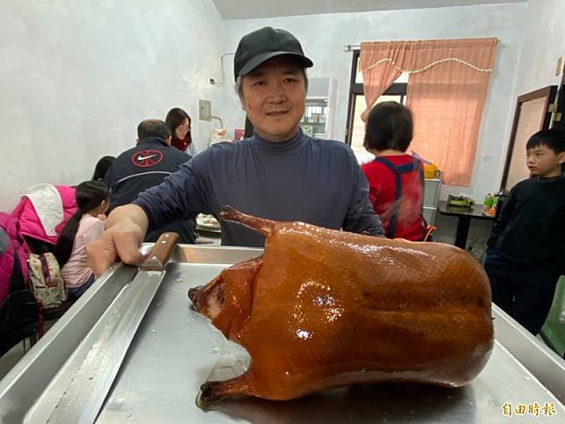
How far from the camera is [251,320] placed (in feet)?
1.32

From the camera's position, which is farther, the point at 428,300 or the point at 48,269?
the point at 48,269

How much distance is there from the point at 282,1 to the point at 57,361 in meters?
4.54

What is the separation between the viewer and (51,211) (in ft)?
6.54

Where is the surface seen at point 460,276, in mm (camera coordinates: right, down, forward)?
(218, 79, 412)

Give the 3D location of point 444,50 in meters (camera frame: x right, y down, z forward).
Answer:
(1.83, -1.83, 3.80)

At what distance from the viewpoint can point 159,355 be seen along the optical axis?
1.54 feet

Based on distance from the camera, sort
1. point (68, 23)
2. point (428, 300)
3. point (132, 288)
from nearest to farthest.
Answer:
point (428, 300)
point (132, 288)
point (68, 23)

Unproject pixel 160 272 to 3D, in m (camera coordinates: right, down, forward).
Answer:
(-0.24, 0.12, 0.67)

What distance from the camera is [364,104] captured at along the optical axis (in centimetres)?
439

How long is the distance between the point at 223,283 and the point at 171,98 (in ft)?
11.6

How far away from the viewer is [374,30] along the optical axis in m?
4.11

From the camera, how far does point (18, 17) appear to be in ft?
6.16

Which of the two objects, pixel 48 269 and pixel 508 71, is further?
pixel 508 71

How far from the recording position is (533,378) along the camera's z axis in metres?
0.46

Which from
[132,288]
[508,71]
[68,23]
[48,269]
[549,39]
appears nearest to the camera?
[132,288]

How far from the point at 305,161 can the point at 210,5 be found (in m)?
4.16

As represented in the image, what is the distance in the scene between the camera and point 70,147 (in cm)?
233

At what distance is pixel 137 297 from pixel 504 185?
4140mm

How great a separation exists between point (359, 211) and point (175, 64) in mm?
3320

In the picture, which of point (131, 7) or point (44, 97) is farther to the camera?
point (131, 7)

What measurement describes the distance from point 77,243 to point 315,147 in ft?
5.31

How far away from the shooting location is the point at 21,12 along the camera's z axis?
1.89 m
